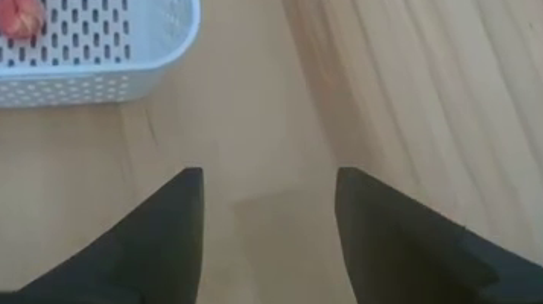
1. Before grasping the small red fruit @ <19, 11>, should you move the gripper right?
No.
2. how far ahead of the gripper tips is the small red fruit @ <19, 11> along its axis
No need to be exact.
0.15 m.
